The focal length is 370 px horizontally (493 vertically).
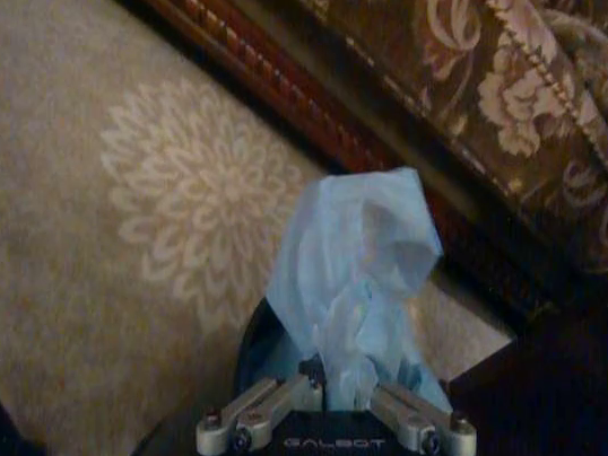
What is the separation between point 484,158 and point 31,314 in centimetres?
75.7

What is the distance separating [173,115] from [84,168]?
20.4 centimetres

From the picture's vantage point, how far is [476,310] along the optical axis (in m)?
1.14

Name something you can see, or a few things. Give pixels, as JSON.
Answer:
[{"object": "bag", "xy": [349, 279]}]

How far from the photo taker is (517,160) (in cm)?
74.2

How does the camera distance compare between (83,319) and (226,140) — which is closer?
(83,319)

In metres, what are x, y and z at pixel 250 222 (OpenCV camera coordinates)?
(-0.100, -0.006, 0.692)

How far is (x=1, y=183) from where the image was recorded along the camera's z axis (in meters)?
0.45

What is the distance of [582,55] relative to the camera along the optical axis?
0.89 meters

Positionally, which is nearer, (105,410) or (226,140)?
(105,410)

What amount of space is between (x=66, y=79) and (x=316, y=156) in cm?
55.5

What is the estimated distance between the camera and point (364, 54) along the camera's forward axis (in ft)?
2.07

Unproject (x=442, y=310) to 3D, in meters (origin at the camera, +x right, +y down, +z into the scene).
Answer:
(0.378, 0.171, 0.996)

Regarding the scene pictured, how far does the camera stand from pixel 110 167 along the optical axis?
0.56 metres

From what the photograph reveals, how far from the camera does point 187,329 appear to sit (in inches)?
20.18

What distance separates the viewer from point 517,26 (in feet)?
2.10

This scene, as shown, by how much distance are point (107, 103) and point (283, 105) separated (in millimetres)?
322

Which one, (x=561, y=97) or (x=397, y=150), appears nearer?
(x=561, y=97)
